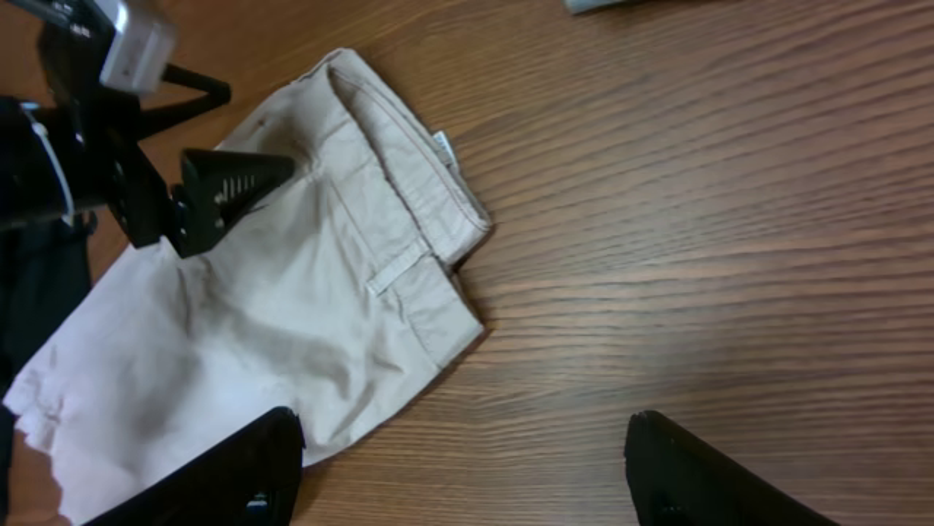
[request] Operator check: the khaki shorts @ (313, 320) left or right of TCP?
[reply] left
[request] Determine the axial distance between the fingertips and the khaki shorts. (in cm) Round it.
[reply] around 24 centimeters
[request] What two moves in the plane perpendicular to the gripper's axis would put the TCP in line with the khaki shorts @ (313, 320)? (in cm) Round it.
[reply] 12 centimeters to the left and 12 centimeters down
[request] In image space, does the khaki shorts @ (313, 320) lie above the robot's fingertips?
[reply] yes
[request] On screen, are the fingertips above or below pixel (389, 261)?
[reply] below
